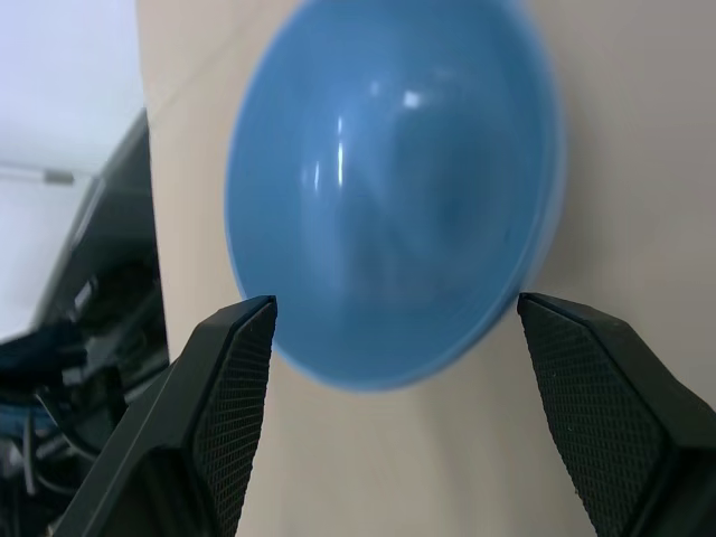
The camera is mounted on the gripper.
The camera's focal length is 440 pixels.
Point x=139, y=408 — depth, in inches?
about 2.5 in
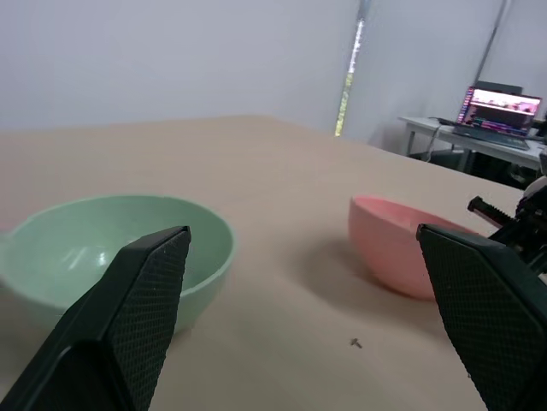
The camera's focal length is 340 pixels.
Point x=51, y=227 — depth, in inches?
about 9.4 in
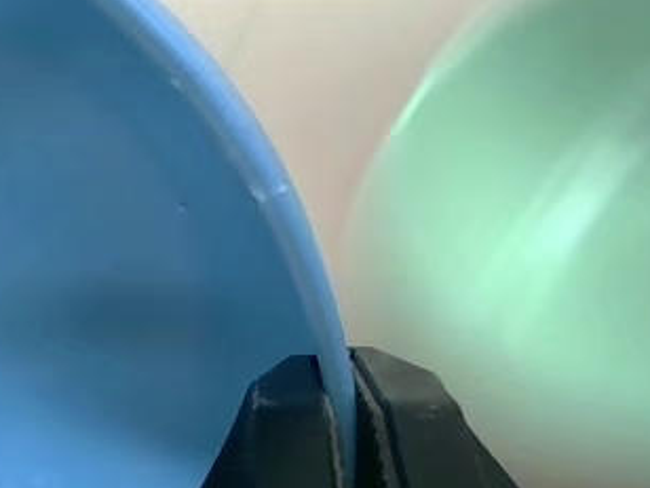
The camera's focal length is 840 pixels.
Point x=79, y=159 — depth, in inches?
about 4.7 in
